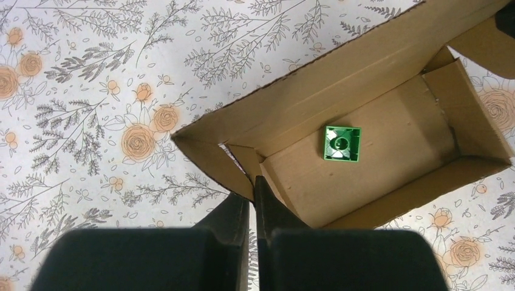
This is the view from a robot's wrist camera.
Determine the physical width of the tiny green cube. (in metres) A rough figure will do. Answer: 0.03
